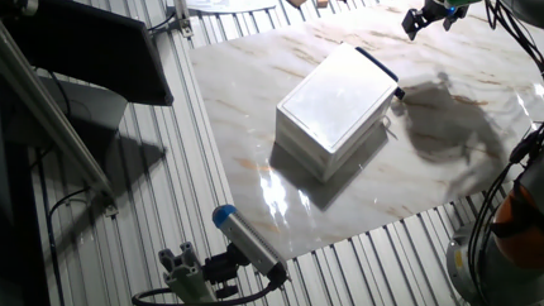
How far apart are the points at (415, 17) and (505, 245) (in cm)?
51.3
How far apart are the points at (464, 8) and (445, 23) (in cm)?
7.9
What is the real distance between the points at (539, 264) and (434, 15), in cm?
55.8
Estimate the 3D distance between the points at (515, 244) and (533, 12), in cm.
38.7
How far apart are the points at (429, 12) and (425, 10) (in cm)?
1.1
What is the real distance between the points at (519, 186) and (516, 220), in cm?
5.6
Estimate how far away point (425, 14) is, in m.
1.244
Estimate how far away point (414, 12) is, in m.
1.236
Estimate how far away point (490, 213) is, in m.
1.018
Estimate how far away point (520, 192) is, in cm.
95.1
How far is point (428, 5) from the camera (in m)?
1.225
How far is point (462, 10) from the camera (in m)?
1.287
